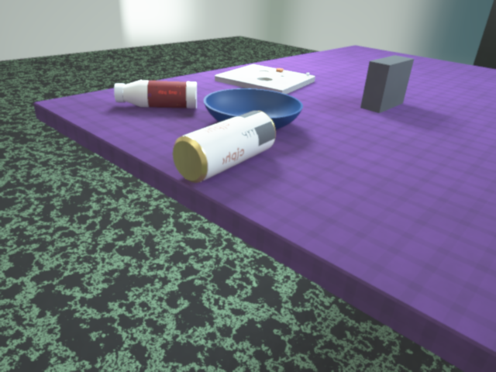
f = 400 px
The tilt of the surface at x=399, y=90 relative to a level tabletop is 90°.
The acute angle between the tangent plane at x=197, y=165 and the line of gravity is 0°.
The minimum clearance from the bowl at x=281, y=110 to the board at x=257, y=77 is 108 mm.
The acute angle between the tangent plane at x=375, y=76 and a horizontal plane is 90°.
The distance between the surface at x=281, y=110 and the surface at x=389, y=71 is 201 mm.
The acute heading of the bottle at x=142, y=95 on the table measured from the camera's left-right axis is 5°.
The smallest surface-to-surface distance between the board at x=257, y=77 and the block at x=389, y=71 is 145 mm.
